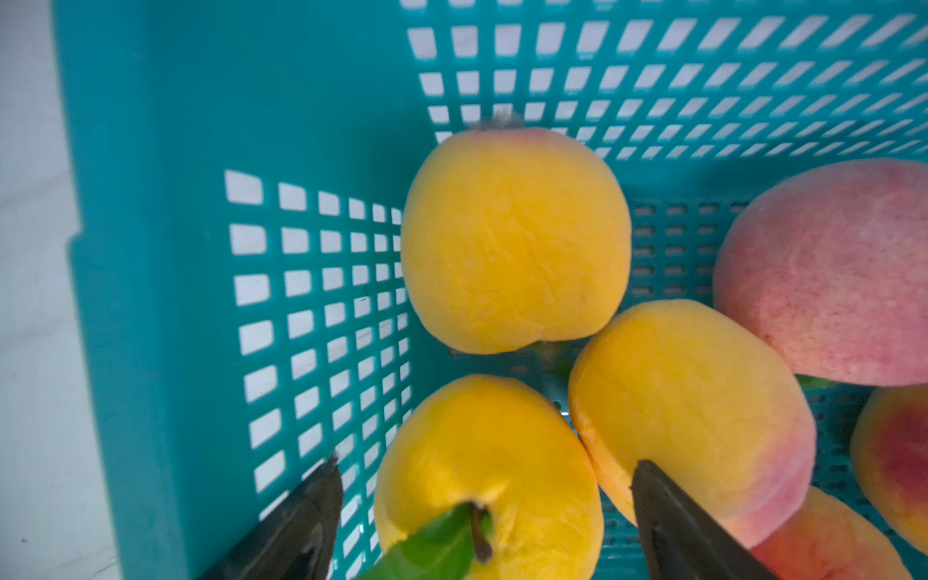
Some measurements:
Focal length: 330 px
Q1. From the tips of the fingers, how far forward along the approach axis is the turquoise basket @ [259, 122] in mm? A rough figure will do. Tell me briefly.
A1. 19 millimeters from the fingertips.

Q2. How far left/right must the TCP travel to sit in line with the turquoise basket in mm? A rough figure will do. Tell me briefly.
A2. 49 millimeters left, more or less.

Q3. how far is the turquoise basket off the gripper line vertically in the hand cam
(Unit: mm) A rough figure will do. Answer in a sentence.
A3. Offset is 87 millimeters up.

